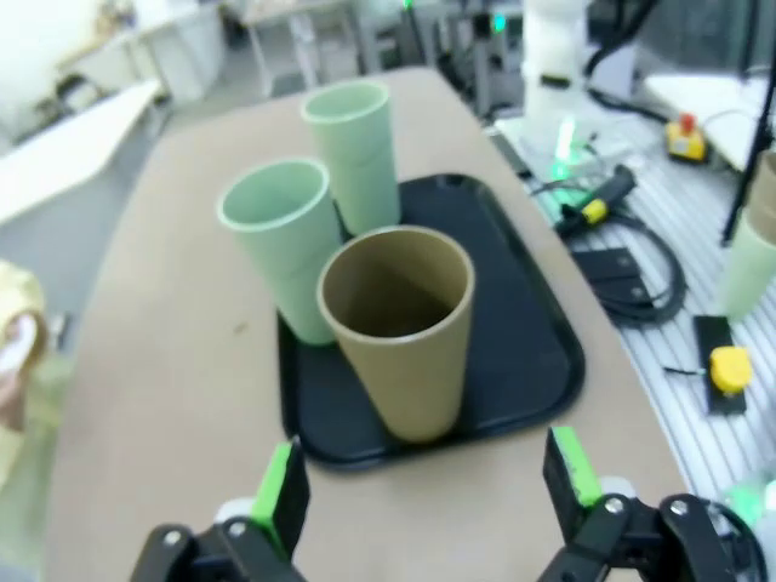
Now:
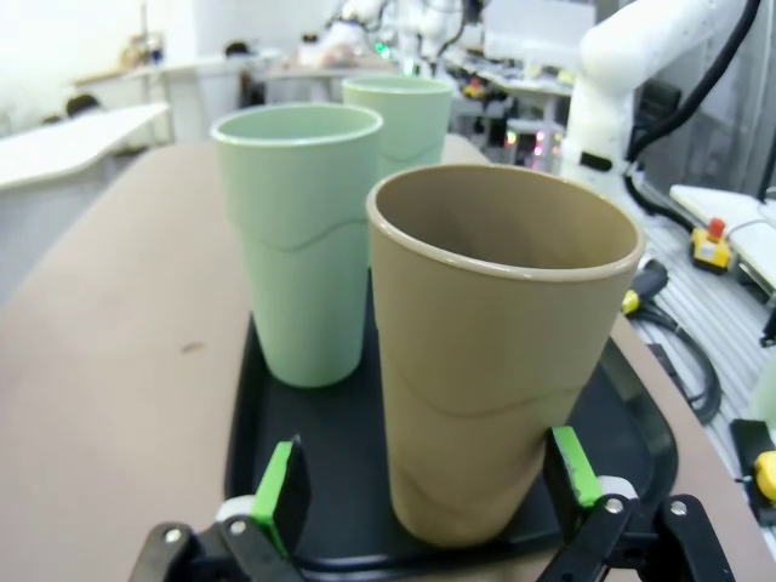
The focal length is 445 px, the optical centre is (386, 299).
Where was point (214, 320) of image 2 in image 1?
[252, 305]
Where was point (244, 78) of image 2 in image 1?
[223, 15]
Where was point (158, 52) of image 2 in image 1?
[130, 15]
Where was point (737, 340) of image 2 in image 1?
[708, 233]
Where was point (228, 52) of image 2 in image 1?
[200, 0]
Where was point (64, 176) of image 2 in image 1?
[85, 183]
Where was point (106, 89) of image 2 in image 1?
[90, 64]
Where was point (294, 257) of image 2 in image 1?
[294, 280]
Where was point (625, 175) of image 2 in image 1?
[585, 88]
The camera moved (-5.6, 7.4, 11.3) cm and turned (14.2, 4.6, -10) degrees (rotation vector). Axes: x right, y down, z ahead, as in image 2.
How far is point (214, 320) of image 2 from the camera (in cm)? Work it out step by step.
Match in image 1: (252, 305)
Lens distortion: too large to triangulate
Depth by eye ≈ 33.0 cm
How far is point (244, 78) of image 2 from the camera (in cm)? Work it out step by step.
Match in image 1: (223, 15)
Lens distortion: too large to triangulate
Depth by eye ≈ 390.1 cm
